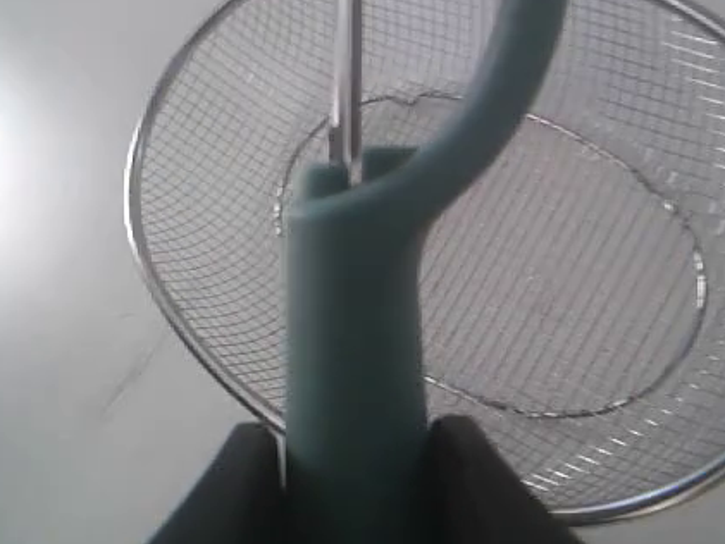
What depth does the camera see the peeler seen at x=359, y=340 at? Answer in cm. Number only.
10.9

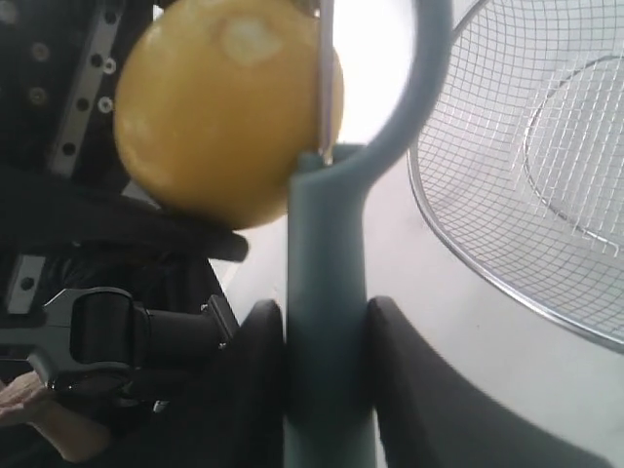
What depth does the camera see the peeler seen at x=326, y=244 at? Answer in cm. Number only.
9.9

